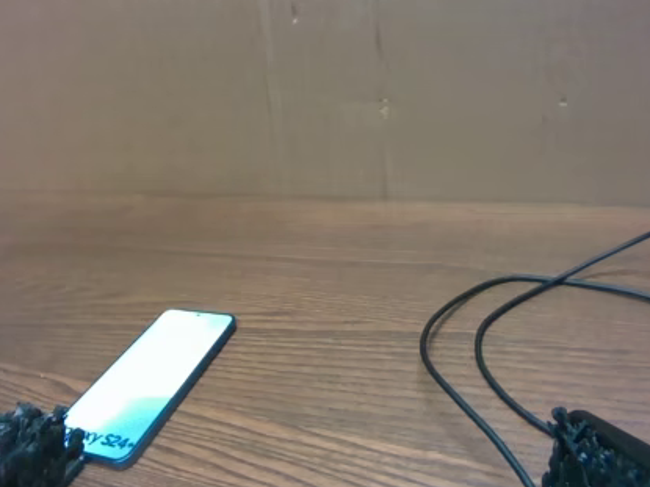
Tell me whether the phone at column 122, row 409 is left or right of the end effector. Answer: The answer is left.
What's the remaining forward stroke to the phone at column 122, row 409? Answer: Still 20.5 centimetres.
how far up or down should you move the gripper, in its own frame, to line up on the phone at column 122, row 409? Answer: The gripper should go 18.1 centimetres down.
